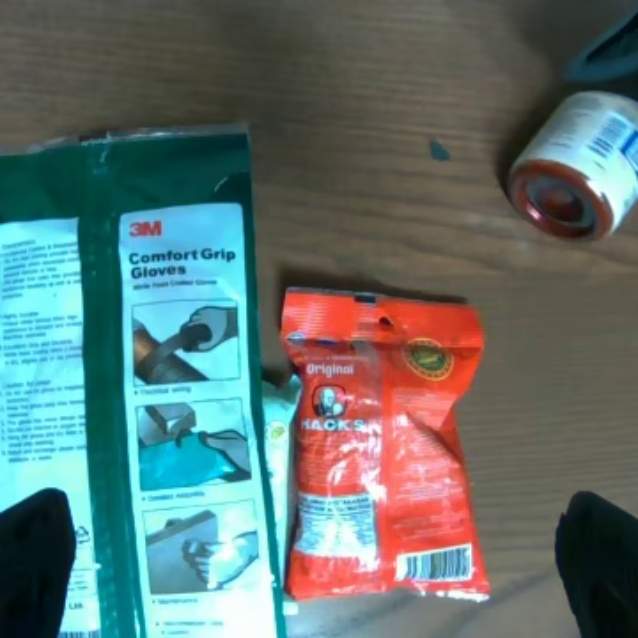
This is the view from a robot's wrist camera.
The sideways direction that takes the gripper away from the green packet seen at x=176, y=355 is right.
To place the green packet seen at x=176, y=355 at the red snack packet seen at x=381, y=442, the robot would have to move it horizontally to the right in the image.
